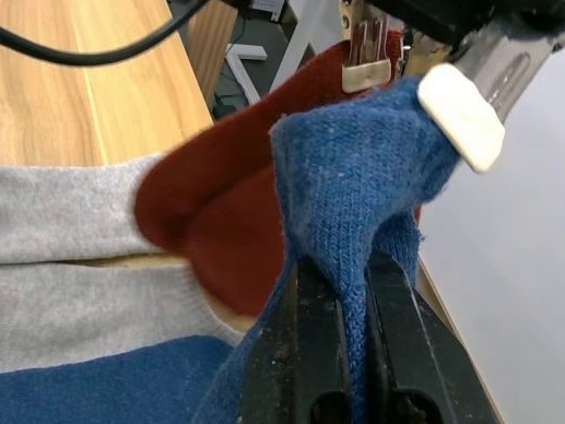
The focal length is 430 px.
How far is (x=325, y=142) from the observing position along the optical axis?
0.260 feet

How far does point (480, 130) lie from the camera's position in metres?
0.090

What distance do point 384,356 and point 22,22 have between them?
1.469 ft

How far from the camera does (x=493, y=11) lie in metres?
0.094

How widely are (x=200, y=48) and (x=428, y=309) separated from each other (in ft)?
1.601

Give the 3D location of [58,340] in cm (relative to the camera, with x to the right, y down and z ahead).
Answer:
(-12.8, 7.4, 24.9)

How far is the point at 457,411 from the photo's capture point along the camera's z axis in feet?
0.181

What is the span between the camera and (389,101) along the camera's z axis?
0.086m

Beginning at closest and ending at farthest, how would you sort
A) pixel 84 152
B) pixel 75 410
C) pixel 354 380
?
pixel 354 380 < pixel 75 410 < pixel 84 152

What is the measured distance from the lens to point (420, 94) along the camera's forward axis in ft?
0.284

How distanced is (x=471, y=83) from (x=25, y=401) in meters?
0.257

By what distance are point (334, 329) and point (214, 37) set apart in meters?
0.483

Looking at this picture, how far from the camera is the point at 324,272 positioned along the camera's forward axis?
0.073 meters

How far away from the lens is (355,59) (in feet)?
0.472

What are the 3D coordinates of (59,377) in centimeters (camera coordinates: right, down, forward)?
(-12.3, 9.2, 24.0)

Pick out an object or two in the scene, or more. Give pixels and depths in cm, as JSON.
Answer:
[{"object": "blue sock", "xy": [357, 163], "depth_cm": 7.7}]

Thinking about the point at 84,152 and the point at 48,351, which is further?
the point at 84,152

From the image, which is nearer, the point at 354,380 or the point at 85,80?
the point at 354,380
